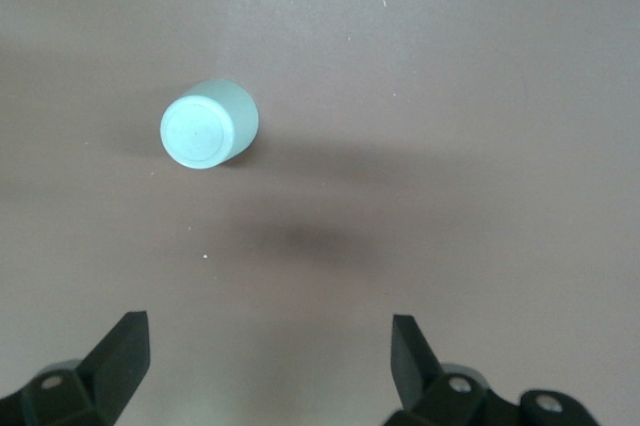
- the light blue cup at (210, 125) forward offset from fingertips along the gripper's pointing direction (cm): 15.4
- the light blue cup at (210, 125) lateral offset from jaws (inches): 2.2 to the left
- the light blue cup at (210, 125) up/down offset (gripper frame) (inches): 3.1 up
